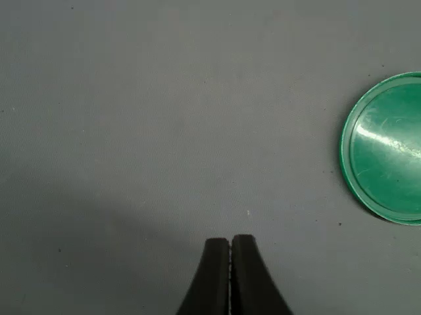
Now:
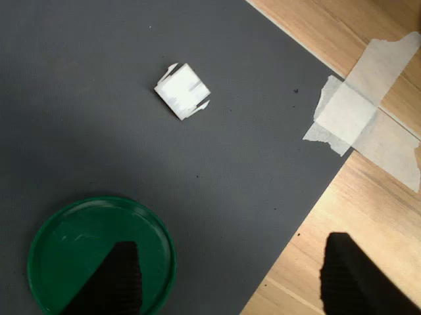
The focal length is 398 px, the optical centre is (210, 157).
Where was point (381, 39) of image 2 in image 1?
out of view
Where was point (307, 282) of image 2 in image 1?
out of view
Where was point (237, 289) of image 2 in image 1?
out of view
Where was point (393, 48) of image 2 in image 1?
out of view
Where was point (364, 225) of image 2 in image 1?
out of view
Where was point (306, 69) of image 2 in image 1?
out of view
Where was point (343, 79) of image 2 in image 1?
out of view
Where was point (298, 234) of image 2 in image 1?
out of view
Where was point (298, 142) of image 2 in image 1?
out of view
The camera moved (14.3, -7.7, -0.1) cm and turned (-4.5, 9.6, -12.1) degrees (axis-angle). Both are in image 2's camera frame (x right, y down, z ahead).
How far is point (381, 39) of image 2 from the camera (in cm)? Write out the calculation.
In image 1: out of view, so can't triangulate
Estimated depth ≈ 25.9 cm
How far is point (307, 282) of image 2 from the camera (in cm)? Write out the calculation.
In image 1: out of view, so can't triangulate
Estimated depth ≈ 26.9 cm
